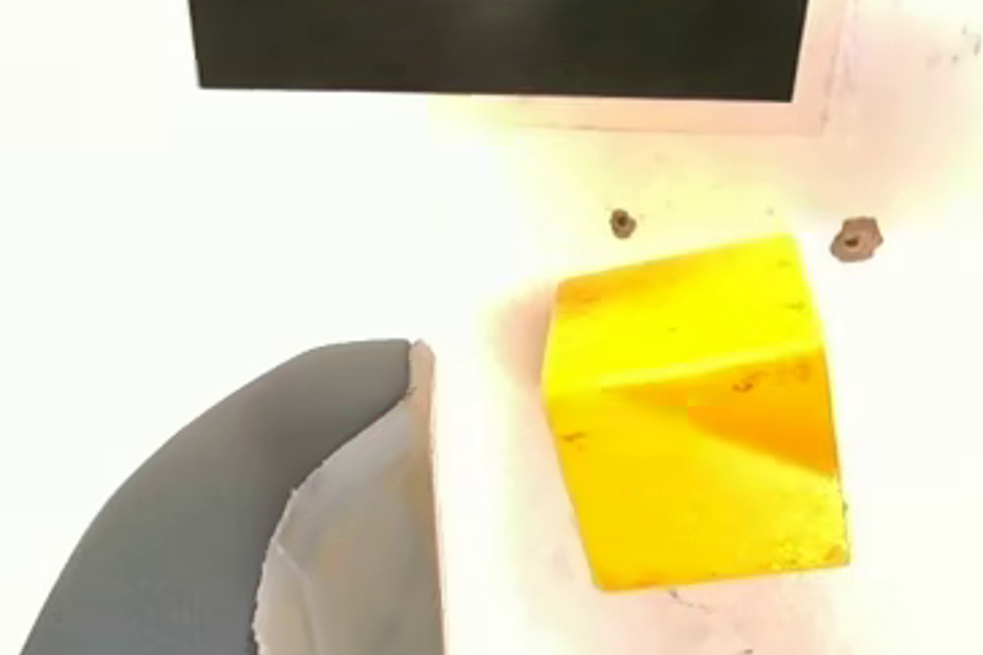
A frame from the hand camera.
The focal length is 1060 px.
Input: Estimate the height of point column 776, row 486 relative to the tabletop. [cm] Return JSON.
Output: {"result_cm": 4.0}
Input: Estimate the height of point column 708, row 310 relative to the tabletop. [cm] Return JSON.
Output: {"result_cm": 2.3}
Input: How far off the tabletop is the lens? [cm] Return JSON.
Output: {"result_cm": 17.7}
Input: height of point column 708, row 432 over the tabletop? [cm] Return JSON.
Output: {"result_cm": 4.0}
